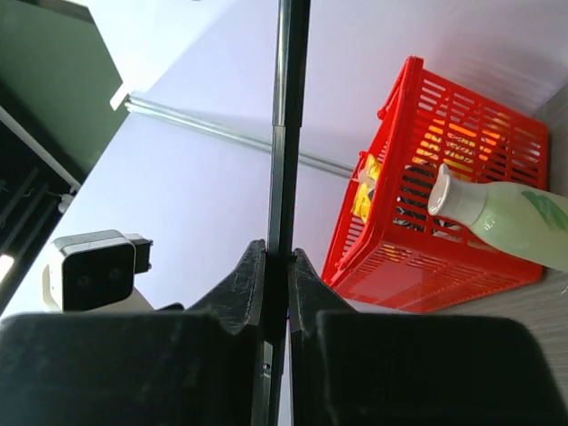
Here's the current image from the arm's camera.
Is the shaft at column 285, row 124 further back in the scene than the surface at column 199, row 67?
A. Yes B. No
B.
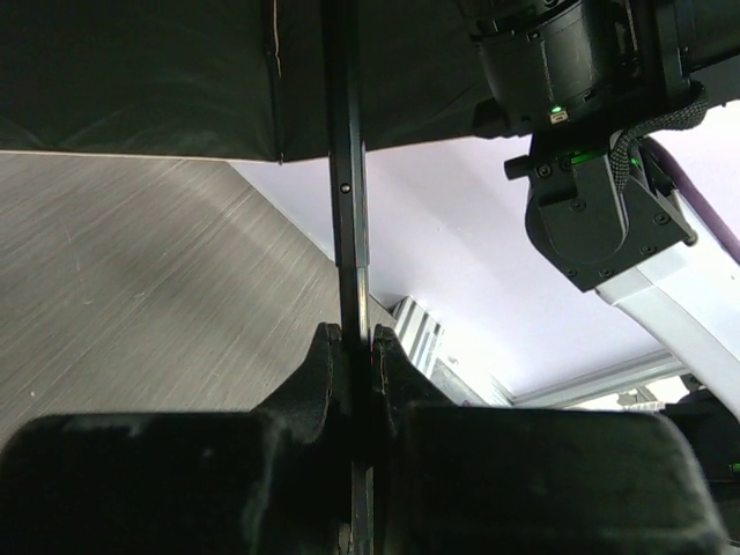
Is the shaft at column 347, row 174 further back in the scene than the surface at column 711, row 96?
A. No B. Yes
A.
